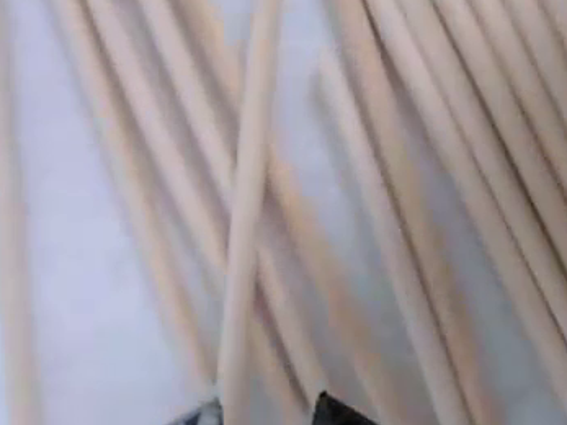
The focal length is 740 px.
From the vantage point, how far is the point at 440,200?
5.21 inches

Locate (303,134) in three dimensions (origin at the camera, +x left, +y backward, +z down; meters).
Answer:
(-0.004, -0.134, -0.014)

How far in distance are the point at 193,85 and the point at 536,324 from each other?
0.08 meters

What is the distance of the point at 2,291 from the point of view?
0.15 meters

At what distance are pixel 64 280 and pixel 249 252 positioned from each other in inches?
1.49

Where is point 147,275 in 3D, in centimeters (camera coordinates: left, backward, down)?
(2.6, -14.3, 1.2)

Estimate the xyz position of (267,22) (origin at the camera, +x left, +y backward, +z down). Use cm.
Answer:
(0.3, -13.1, -3.4)

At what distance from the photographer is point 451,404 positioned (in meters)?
0.14

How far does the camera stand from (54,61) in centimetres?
13.7

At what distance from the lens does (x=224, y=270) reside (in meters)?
0.14

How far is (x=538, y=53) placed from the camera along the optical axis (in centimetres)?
12.4

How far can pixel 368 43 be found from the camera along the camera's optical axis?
128mm

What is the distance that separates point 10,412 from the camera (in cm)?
15.4

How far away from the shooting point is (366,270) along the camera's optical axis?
0.14 m

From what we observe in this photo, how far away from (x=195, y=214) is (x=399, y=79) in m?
0.04

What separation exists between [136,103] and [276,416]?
0.216 ft

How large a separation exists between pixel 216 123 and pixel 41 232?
41 mm
